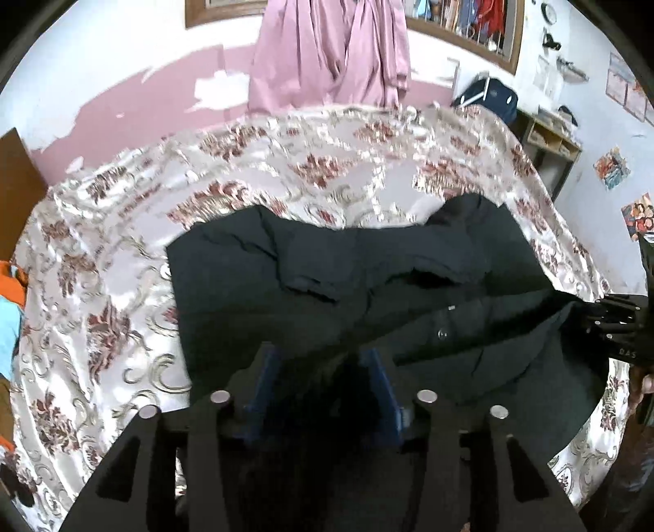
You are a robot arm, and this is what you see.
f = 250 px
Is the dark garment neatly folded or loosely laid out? The dark garment is loosely laid out with visible wrinkles.
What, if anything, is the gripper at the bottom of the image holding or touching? Black fabric garment
The bed at 122,254 farther than the spot at pixel 377,240 by? Roughly is fine. Answer in a sentence. Relative to the camera, the bed at 122,254 is deeper than the spot at pixel 377,240 by 4 centimeters.
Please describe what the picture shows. The picture shows a wide-angle view of a black garment spread on a floral-patterned cover, with black grippers in the foreground and a pink and white wall behind.
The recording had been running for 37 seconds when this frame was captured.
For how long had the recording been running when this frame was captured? 37 seconds
